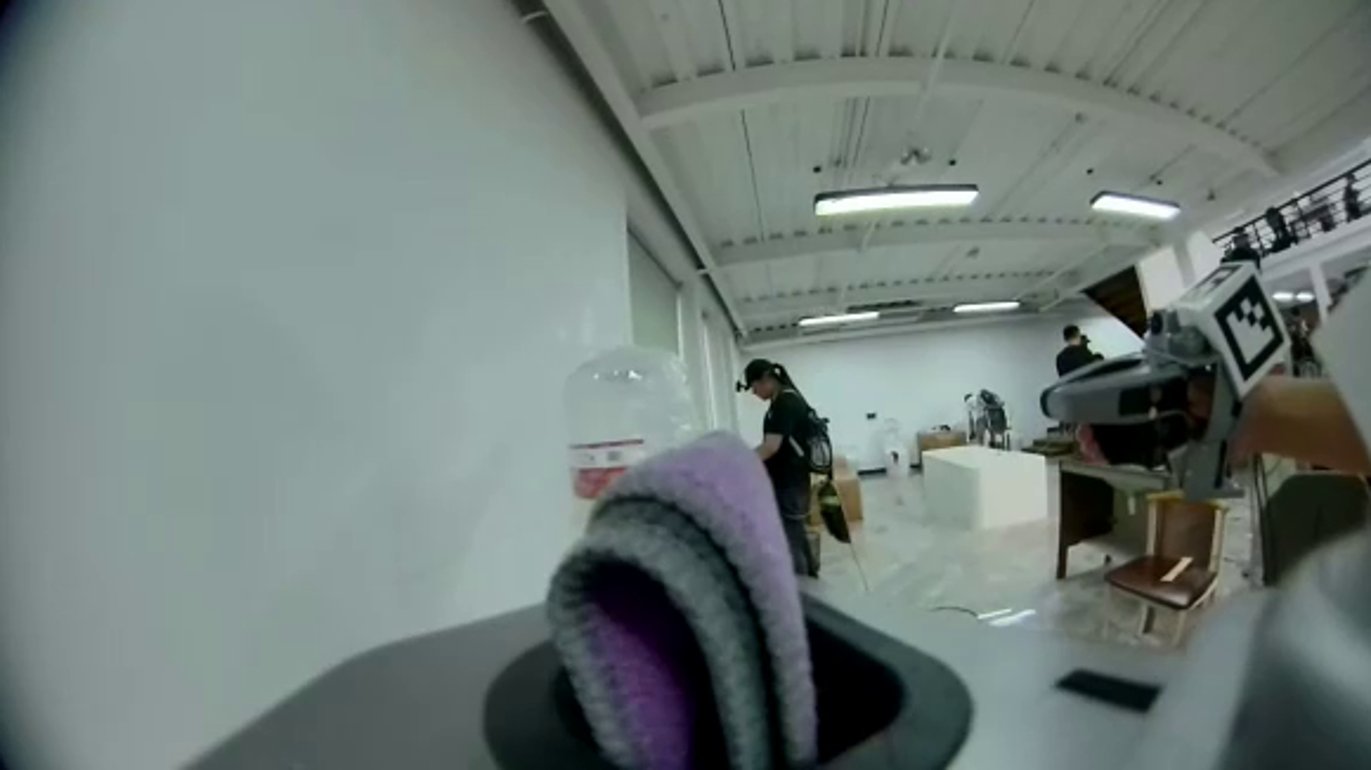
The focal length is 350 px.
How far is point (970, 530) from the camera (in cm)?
268.8
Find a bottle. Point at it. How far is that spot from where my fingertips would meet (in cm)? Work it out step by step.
Where the fingertips would meet: pixel (753, 562), depth ≈ 11.0 cm
Bottle: pixel (620, 423), depth ≈ 59.7 cm
Forward = object depth - fingertip depth = 59.7 - 11.0 = 48.7 cm
Right of the fingertips ≈ -19.6 cm
Down from the fingertips ≈ -1.1 cm
Straight-line distance = sqrt(forward^2 + right^2 + down^2) = sqrt(48.7^2 + (-19.6)^2 + (-1.1)^2) = 52.5 cm
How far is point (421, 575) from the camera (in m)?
0.50
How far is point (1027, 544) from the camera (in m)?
2.12
